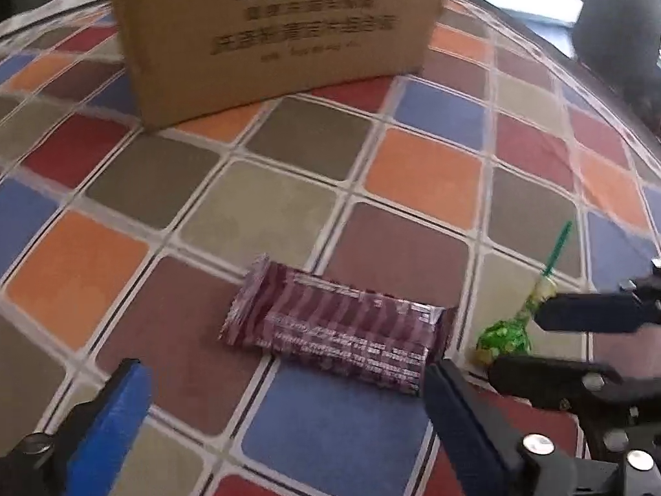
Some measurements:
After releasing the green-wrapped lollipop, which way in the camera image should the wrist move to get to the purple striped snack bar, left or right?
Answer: left
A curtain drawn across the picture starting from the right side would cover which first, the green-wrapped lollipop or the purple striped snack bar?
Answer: the green-wrapped lollipop
